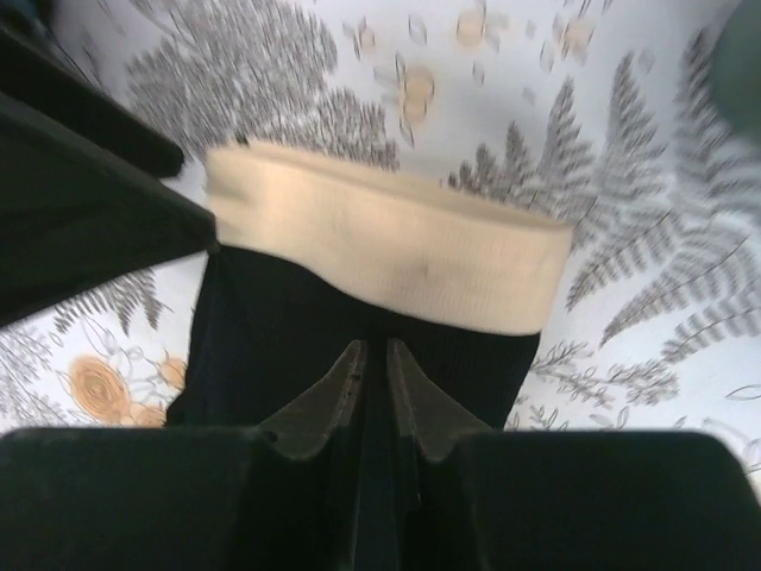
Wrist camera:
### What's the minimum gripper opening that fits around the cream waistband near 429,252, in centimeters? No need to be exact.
5 centimeters

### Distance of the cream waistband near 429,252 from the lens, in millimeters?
146 millimeters

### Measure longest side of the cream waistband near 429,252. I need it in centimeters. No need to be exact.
13 centimeters

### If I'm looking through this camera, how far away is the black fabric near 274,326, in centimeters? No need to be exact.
19 centimeters

